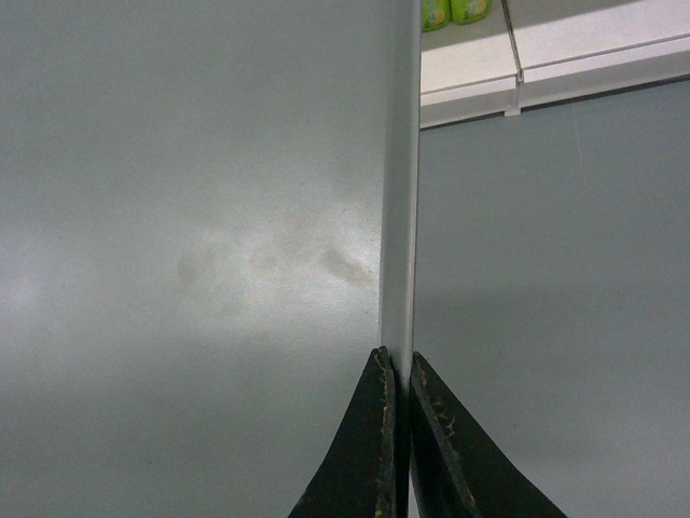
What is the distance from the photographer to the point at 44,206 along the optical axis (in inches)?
5.34

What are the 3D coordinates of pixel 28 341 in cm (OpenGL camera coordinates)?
(-9.9, -2.2, -13.1)

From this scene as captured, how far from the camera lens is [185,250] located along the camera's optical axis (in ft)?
0.397

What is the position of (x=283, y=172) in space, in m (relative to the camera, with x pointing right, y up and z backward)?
(-0.019, 0.026, -0.120)

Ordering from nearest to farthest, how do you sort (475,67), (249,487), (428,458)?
(428,458)
(249,487)
(475,67)

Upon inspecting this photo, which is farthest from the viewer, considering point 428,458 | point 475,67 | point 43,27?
point 475,67

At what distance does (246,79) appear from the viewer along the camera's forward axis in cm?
12.9

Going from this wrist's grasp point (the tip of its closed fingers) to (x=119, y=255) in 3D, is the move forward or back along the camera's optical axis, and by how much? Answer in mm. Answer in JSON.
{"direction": "forward", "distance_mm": 24}

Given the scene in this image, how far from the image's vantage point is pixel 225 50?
0.434 feet

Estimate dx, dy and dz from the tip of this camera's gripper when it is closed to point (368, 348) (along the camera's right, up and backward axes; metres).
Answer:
(-0.005, 0.003, -0.005)

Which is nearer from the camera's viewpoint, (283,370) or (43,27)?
(283,370)

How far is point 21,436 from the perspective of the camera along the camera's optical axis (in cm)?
12.9

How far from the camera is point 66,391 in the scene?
0.402ft

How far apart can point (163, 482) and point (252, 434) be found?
1.15 inches

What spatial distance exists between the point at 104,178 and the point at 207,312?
5.6cm

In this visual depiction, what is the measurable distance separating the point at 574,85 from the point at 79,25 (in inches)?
44.74

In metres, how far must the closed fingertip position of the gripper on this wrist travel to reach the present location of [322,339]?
0.019

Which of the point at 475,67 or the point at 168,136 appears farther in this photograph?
the point at 475,67

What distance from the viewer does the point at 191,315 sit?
0.117m

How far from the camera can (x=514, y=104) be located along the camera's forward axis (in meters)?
1.085

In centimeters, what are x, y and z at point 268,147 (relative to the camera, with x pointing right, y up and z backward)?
(-2.4, 3.4, -12.2)

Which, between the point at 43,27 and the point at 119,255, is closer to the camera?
the point at 119,255

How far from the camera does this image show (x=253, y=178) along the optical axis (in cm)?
12.1

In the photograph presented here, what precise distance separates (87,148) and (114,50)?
0.113 ft

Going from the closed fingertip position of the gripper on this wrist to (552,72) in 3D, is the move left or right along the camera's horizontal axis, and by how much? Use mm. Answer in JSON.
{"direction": "right", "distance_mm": 452}

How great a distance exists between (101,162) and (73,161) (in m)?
0.011

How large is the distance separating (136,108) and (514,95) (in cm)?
109.9
